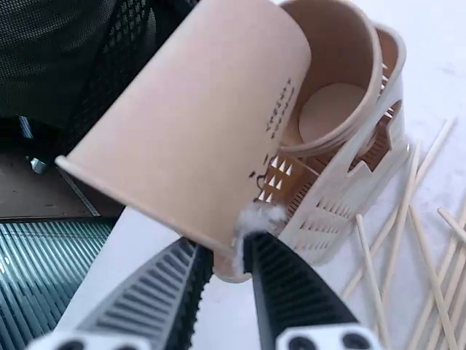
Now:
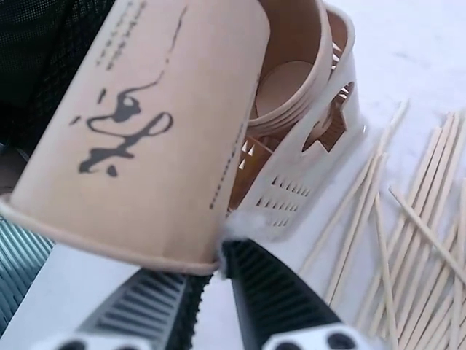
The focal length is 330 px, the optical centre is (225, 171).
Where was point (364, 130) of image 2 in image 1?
[408, 149]
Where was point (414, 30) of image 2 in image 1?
[457, 46]
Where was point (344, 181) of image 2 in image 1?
[387, 201]
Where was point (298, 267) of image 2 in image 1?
[339, 292]
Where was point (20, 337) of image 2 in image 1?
out of view
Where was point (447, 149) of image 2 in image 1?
out of view
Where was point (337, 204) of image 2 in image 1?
[380, 226]
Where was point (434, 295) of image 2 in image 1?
out of view
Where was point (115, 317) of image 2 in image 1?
on the gripper
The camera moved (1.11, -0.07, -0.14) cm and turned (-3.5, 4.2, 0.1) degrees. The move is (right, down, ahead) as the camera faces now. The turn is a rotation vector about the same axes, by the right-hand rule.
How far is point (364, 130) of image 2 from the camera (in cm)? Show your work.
In image 1: (408, 149)
Lens distortion: small
Without the rotation = (408, 149) rotated by (3.5, -4.2, -0.1) degrees = (378, 130)
Parallax in x = 378 - 364 = 14 px
Pixels from centre = 378 - 225 = 153 px
Depth = (focal length × move right - pixels from centre × move ahead) / parallax = (330 × 1.11 - 153 × (-0.14)) / 14 = (366.3 - (-21.42)) / 14 = 387.72 / 14 = 27.7 cm
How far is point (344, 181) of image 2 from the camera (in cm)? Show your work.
In image 1: (387, 201)
Lens distortion: small
Without the rotation = (387, 201) rotated by (3.5, -4.2, -0.1) degrees = (357, 180)
Parallax in x = 357 - 344 = 13 px
Pixels from centre = 357 - 225 = 132 px
Depth = (focal length × move right - pixels from centre × move ahead) / parallax = (330 × 1.11 - 132 × (-0.14)) / 13 = (366.3 - (-18.48)) / 13 = 384.78 / 13 = 29.6 cm
